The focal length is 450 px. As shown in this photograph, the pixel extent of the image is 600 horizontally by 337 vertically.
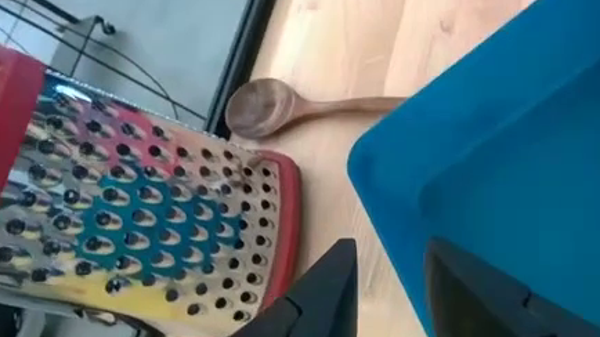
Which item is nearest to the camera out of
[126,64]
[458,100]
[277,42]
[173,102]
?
[458,100]

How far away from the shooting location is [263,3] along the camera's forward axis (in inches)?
18.03

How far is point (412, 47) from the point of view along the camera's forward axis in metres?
0.331

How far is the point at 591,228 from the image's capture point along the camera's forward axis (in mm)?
212

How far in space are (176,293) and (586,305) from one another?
0.217 meters

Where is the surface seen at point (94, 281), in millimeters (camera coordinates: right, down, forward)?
(-101, 56, 231)

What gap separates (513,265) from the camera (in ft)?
0.752

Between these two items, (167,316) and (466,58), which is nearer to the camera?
(466,58)

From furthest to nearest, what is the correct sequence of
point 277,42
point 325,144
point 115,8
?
point 115,8, point 277,42, point 325,144

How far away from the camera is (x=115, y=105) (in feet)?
0.825

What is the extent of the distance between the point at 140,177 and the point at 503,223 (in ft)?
0.657

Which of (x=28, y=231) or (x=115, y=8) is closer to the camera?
(x=28, y=231)

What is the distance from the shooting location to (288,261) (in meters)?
0.306

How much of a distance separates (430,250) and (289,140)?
287 mm

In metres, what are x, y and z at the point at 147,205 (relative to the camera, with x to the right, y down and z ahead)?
(-0.080, 0.020, 0.247)

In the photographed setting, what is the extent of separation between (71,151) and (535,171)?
0.792 feet

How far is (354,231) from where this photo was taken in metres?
0.307

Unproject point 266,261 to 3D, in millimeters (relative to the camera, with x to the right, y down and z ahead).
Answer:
(-22, 62, 302)

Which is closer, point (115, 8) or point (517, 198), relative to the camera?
point (517, 198)

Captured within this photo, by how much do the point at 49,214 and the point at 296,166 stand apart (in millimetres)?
169

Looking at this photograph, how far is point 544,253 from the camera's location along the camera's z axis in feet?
0.727

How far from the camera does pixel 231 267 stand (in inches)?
11.32
